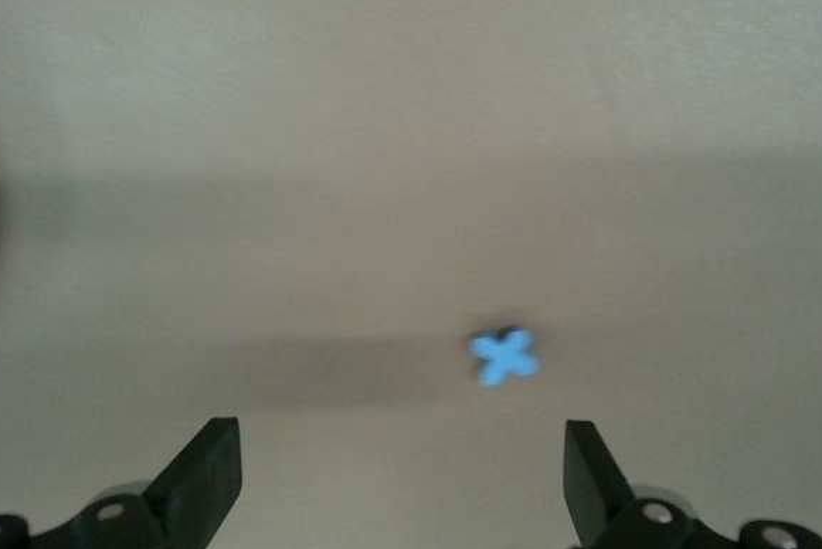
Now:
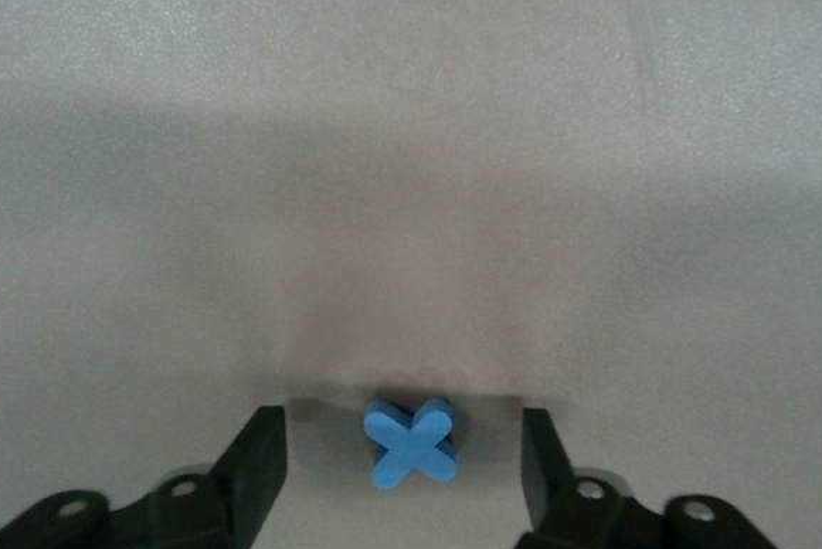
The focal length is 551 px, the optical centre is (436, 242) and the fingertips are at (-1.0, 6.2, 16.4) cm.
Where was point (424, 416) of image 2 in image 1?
[512, 335]
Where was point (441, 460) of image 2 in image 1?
[525, 361]
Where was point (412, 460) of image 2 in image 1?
[507, 364]
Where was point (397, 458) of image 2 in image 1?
[497, 364]
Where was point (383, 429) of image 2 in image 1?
[486, 347]
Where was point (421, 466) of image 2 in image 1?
[514, 367]
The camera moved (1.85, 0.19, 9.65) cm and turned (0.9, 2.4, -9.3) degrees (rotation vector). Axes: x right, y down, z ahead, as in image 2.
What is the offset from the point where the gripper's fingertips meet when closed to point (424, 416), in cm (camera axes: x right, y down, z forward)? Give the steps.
In image 1: (512, 335)
Lens distortion: small
With the camera's turn undone = (512, 335) rotated by (-0.9, -2.4, 9.3) degrees = (472, 353)
Disparity in y = 353 − 416 = -63 px
Pixels from centre = 353 − 242 = 111 px
Depth = (focal length × move down − pixels from centre × move ahead) / disparity = (551 × 0.19 − 111 × 9.65) / (-63) = (104.69 − 1071.15) / (-63) = -966.46 / (-63) = 15.3 cm
Right of the camera = (x − centre x) × depth / focal length = (424 − 436) × 15.3 / 551 = -0.3 cm
Down from the camera = (y − centre y) × depth / focal length = (416 − 242) × 15.3 / 551 = 4.8 cm
Offset = (right, down, depth) − fingertips = (-0.3, 4.8, 15.3) − (-1.0, 6.2, 16.4) = (0.7, -1.4, -1.1) cm
If I closed now, would that point be between the fingertips? maybe
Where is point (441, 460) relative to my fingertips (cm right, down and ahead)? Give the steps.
In image 1: (525, 361)
Lens distortion: small
With the camera's turn undone = (525, 361) rotated by (-0.9, -2.4, 9.3) degrees = (481, 380)
Disparity in y = 380 − 460 = -80 px
Pixels from centre = 380 − 242 = 138 px
Depth = (focal length × move down − pixels from centre × move ahead) / disparity = (551 × 0.19 − 138 × 9.65) / (-80) = (104.69 − 1331.7) / (-80) = -1227.01 / (-80) = 15.3 cm
Right of the camera = (x − centre x) × depth / focal length = (441 − 436) × 15.3 / 551 = 0.1 cm
Down from the camera = (y − centre y) × depth / focal length = (460 − 242) × 15.3 / 551 = 6.1 cm
Offset = (right, down, depth) − fingertips = (0.1, 6.1, 15.3) − (-1.0, 6.2, 16.4) = (1.1, -0.1, -1.1) cm
If I closed now, would that point be between the fingertips? yes
